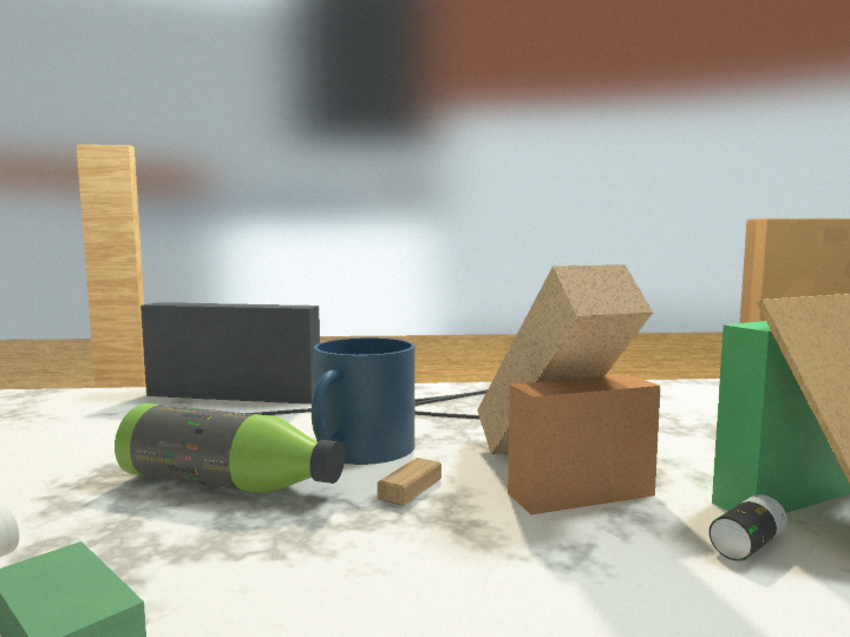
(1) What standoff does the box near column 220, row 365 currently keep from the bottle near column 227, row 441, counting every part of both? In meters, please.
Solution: 0.19
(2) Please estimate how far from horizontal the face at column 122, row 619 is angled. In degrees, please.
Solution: 90
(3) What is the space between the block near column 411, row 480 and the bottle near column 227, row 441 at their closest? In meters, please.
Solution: 0.03
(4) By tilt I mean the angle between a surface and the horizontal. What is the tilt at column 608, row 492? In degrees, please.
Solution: 90
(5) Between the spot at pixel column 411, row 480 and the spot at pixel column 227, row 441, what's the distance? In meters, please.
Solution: 0.14
